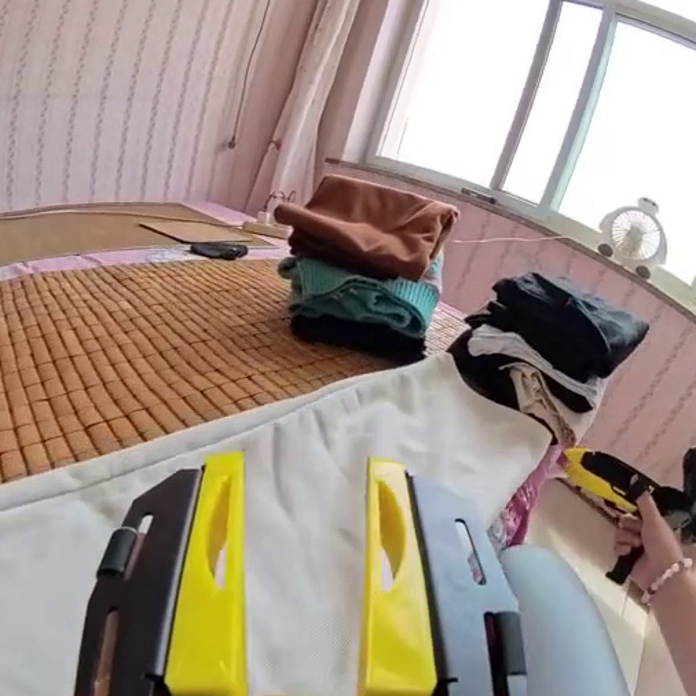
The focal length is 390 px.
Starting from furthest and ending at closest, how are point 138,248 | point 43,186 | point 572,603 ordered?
point 43,186, point 138,248, point 572,603

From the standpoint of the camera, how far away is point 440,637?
0.193 feet

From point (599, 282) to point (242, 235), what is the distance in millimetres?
1402

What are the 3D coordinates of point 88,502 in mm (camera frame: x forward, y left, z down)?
(256, 216, 117)

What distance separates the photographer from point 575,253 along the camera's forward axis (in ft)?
4.810

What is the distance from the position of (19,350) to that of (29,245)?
28.99 inches

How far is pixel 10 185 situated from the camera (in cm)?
135.8

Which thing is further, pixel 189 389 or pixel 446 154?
pixel 446 154

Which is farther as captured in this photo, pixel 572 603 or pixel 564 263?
pixel 564 263

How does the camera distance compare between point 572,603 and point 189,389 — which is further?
point 189,389

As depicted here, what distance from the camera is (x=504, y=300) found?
707 mm

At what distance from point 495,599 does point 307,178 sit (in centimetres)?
244.9

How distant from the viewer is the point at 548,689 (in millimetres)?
265

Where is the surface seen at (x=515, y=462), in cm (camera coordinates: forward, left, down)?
(50.2, -23.9, 15.0)

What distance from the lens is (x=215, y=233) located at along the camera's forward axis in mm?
1423

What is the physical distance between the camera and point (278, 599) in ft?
0.794

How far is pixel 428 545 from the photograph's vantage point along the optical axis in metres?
0.081

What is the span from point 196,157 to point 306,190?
66.0cm

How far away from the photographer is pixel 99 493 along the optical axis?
26.9 centimetres

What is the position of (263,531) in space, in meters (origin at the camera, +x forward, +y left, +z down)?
(0.292, 0.071, 0.151)

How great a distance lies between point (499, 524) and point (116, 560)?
49.6cm

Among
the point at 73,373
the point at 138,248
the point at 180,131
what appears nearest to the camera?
the point at 73,373

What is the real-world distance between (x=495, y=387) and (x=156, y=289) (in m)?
0.718
